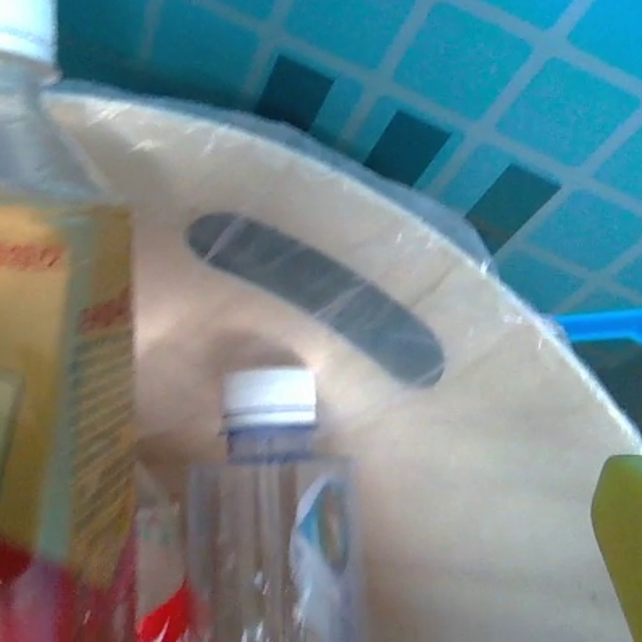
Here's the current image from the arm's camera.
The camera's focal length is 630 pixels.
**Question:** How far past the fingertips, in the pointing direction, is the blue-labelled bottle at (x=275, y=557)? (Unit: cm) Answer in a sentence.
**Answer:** The axial distance from the jaws to the blue-labelled bottle at (x=275, y=557) is 6.0cm.

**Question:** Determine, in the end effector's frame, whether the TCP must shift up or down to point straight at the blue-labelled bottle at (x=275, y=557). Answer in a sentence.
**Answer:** In the gripper frame, the vertical direction toward the blue-labelled bottle at (x=275, y=557) is down.

